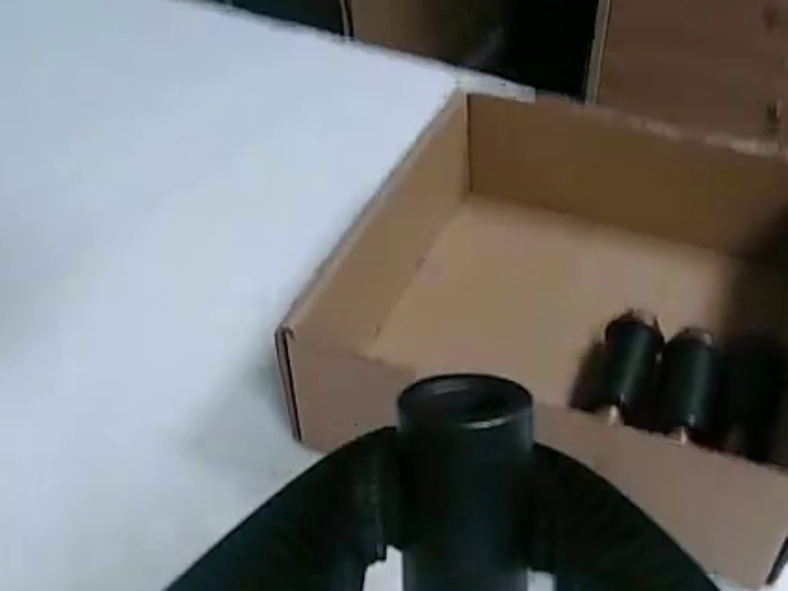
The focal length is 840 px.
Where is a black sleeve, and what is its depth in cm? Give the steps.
Position in the image: (463, 543)
Edge pixels: (399, 512), (529, 514)
Size in the image = √((529 - 399)² + (514 - 512)²) = 130 px
Actual size ≈ 2.0 cm
Depth = focal length · actual size / size in the image = 840 · 2.0 / 130 = 12.9 cm
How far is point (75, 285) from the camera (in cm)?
32.2
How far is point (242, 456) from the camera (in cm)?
26.6
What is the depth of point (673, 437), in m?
0.266
